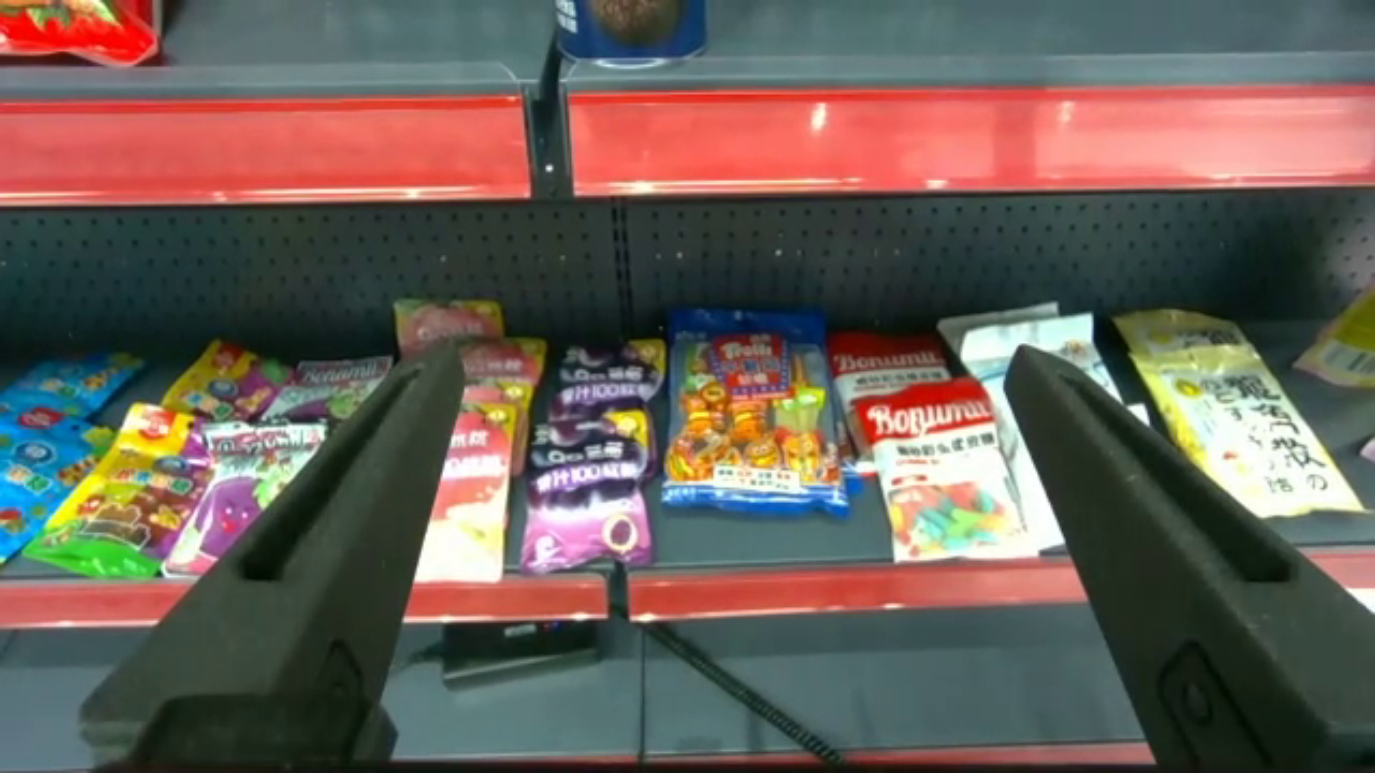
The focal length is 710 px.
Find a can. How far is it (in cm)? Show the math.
Location: (637, 39)
Edge pixels: (559, 33), (705, 33)
Apparent span = 705 - 559 = 146 px
True span ~ 6.0 cm
Depth = focal length * true span / apparent span = 710 * 6.0 / 146 = 29.2 cm
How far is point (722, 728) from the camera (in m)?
0.857
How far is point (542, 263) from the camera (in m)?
0.710
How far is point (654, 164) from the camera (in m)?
0.286
